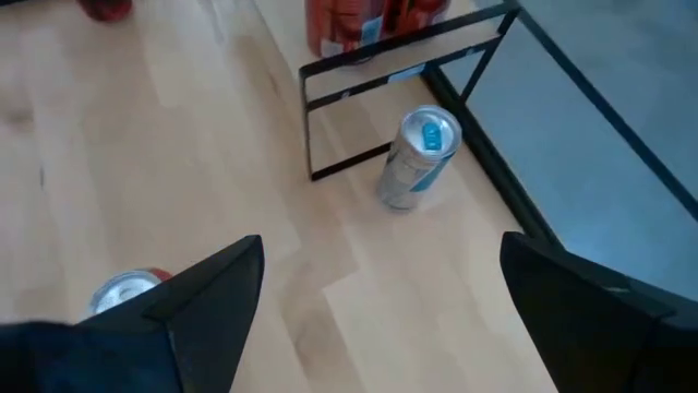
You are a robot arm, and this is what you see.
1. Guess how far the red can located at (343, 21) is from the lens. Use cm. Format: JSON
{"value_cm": 25.6}
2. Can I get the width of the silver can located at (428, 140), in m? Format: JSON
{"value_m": 0.049}
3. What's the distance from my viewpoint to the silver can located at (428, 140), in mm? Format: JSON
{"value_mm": 303}
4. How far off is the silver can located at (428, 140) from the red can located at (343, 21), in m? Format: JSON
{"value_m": 0.116}
